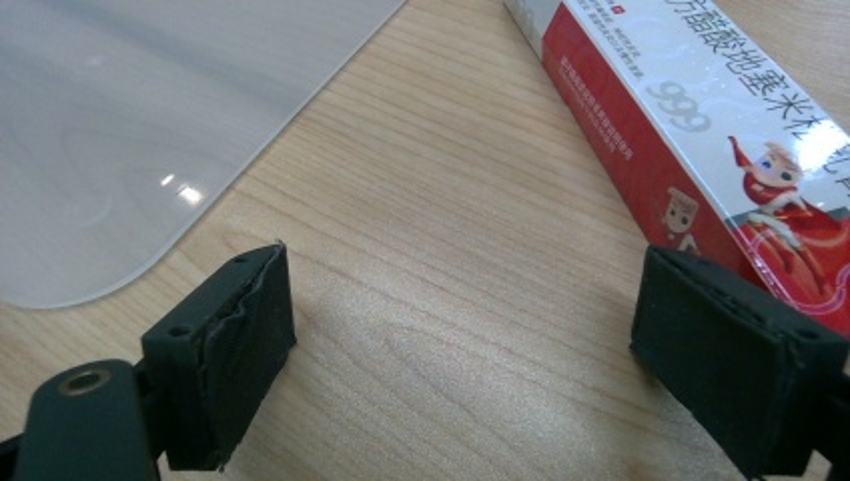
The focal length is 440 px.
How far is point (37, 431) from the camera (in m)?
0.050
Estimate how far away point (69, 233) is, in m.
0.116
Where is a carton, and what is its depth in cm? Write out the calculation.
Location: (722, 129)
Edge pixels: (633, 215), (781, 67)
Apparent span = √((781 - 633)² + (215 - 67)²) = 209 px
Actual span ≈ 5.1 cm
Depth = focal length × actual span / apparent span = 440 × 5.1 / 209 = 10.7 cm
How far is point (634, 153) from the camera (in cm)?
11.0
